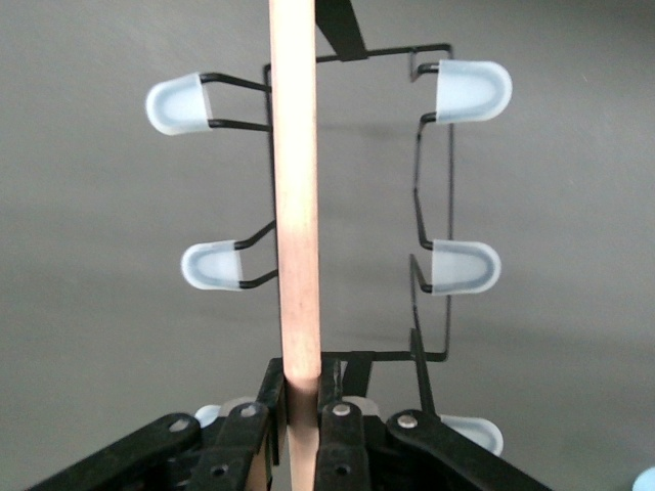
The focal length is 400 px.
Looking at the spot at pixel x=107, y=95 and the rod near x=295, y=204, what sits nearer the lens is the rod near x=295, y=204.
distance from the rod near x=295, y=204 to the spot at pixel x=631, y=212 is roughly 19.6 inches
Along the camera's viewing axis, the spot at pixel x=631, y=212 is 18.2 inches out.
